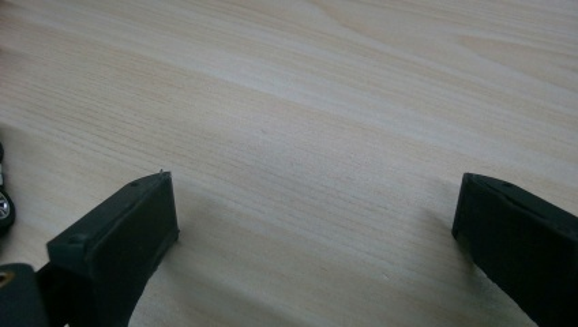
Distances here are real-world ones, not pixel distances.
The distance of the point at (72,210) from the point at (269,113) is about 78mm.
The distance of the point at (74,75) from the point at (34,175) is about 49mm.
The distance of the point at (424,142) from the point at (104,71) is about 141mm.
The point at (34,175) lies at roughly 108mm from the camera.
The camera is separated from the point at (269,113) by 121mm.
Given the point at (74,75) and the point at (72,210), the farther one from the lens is the point at (74,75).
